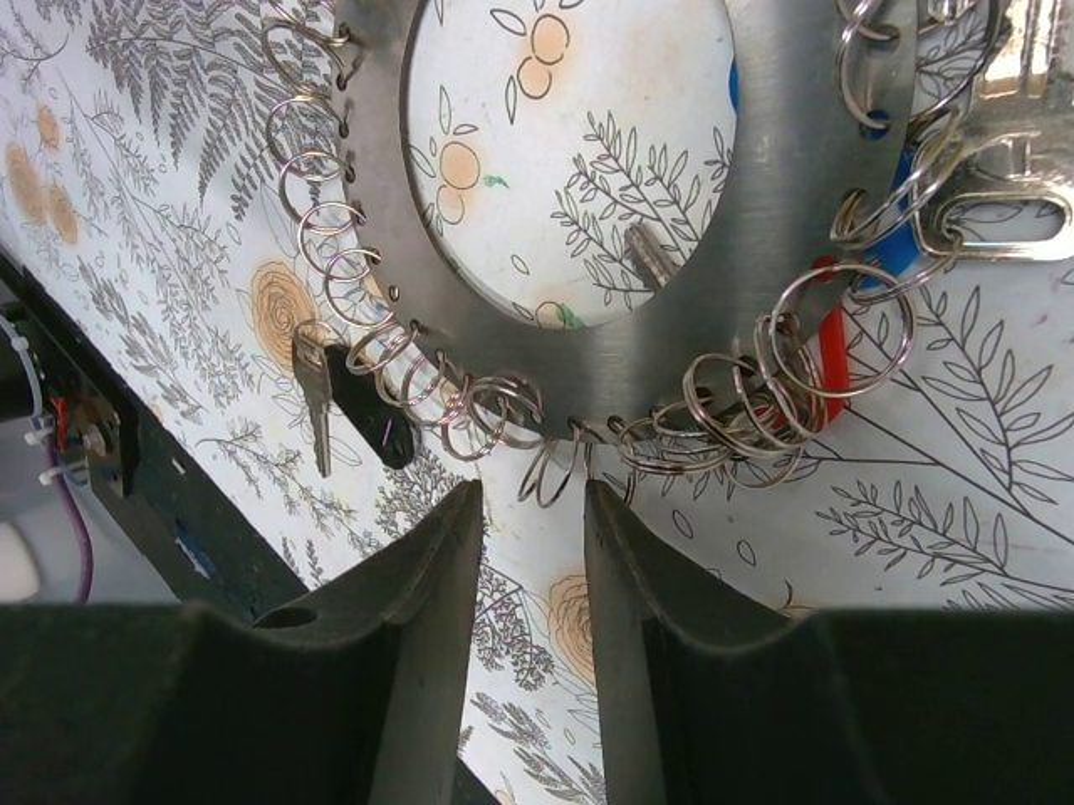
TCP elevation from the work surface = 2 cm.
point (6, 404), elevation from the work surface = 3 cm.
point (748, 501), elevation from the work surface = 0 cm.
